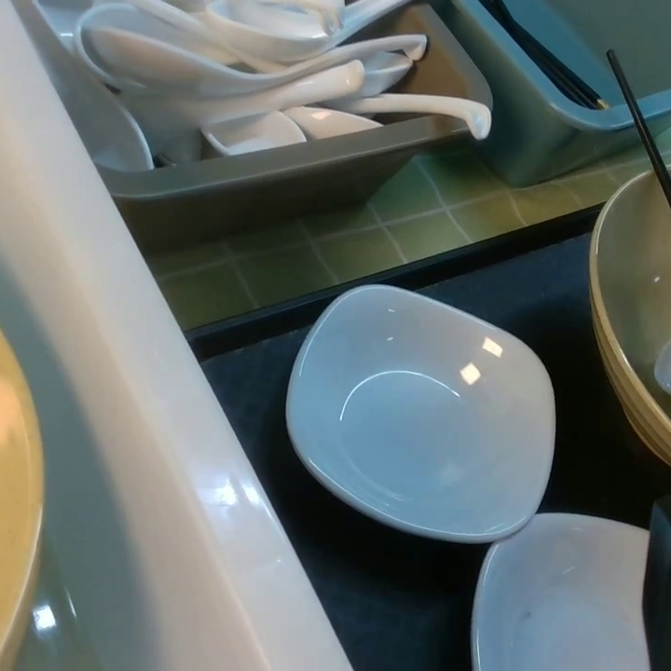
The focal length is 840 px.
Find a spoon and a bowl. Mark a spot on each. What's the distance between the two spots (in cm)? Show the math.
Spoon: at (263, 131), depth ≈ 43.2 cm
Bowl: at (420, 399), depth ≈ 42.6 cm
Offset across the image ≈ 15.9 cm
Depth offset = 43.2 - 42.6 = 0.6 cm
Total distance = √(offset across the image² + depth offset²) = √(15.9² + 0.6²) = 15.9 cm
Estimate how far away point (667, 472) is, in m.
0.450
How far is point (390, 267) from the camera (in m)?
0.483
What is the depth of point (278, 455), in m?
0.386
